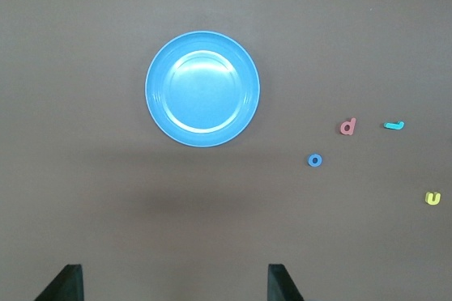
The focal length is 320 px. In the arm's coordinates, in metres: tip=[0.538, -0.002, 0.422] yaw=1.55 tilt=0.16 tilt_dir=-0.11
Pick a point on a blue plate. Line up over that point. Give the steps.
Blue plate: pixel (203, 83)
Going straight down, the gripper lands at: (193, 130)
Error right in the picture ≈ 0.021 m
Error up in the picture ≈ 0.083 m
Picture right, in the arm's axes = (cos(yaw), sin(yaw)) = (cos(1.55), sin(1.55)) = (0.021, 1.000)
Picture up, in the arm's axes = (-sin(yaw), cos(yaw)) = (-1.000, 0.021)
Move = error right * picture right + error up * picture up = 0.021 * (0.021, 1.000) + 0.083 * (-1.000, 0.021) = (-0.083, 0.023) m
Target = tip + move = (0.538, -0.002) + (-0.083, 0.023) = (0.455, 0.021) m
Length of the move = sqrt((-0.083)^2 + 0.023^2) = 0.086 m
Already lined up (within 0.02 m)? 0.086 >= 0.02, so no
